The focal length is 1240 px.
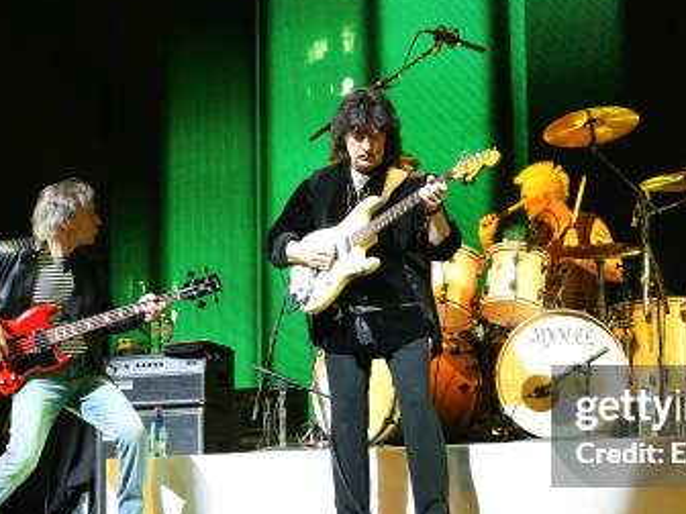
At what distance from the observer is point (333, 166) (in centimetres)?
462

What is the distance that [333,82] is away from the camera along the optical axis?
8.41m

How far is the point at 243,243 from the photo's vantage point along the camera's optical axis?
876cm

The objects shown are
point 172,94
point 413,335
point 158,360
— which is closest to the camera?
point 413,335

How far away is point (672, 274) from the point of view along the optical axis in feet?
23.3

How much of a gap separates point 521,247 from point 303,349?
8.12ft

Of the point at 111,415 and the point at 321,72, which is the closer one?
the point at 111,415

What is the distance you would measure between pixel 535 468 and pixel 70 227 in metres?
2.21

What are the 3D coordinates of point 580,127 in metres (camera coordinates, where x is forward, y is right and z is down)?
(6.17, 1.20, -0.65)

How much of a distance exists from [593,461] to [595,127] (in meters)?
2.17

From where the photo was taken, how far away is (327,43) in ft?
27.9

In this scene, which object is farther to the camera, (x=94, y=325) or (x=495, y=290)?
(x=495, y=290)

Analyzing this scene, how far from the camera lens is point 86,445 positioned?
649 cm

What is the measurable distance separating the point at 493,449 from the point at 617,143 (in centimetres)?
309

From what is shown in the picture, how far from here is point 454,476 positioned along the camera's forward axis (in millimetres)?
4847

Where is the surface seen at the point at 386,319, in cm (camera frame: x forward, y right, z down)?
(434, 15, 22)

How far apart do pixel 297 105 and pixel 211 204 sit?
3.16 ft

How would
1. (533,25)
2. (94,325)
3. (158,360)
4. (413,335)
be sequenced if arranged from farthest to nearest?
(533,25)
(158,360)
(94,325)
(413,335)

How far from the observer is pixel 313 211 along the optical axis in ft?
15.1

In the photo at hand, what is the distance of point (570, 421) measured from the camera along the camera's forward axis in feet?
17.9

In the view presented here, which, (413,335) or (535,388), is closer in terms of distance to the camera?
(413,335)

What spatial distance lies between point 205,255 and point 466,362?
3.32 m

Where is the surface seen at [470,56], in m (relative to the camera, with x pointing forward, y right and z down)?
(7.92, 0.82, -1.29)
